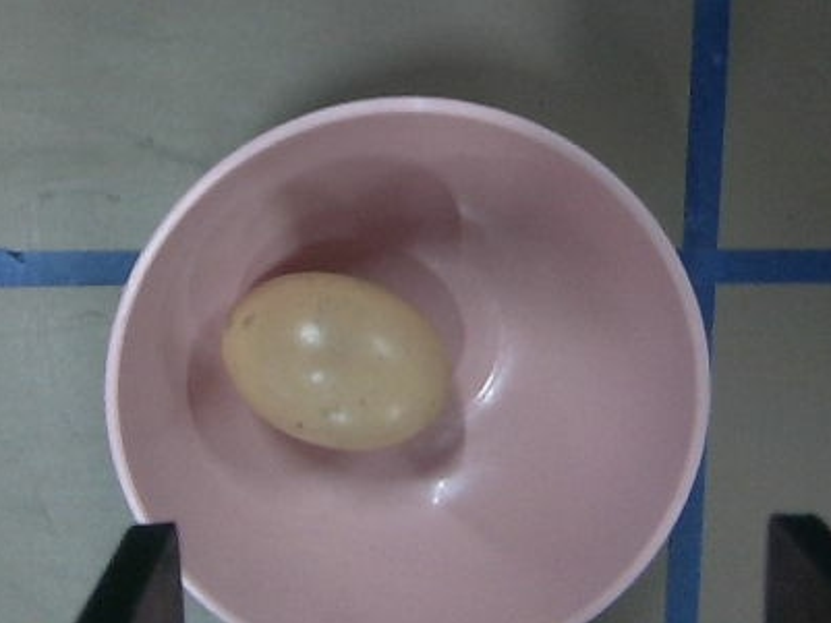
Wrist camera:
In the wrist camera view, aligning the jaws with the brown egg takes a move of 1 inch to the left and 0 inches up.
To bring the jaws onto the pink bowl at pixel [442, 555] vertically in the wrist view, the gripper should travel 2 inches down.
Measured along the approach axis, the fingertips are short of the pink bowl by 3 inches.
Looking down the gripper's axis, the fingertips are behind the brown egg by 3 inches.
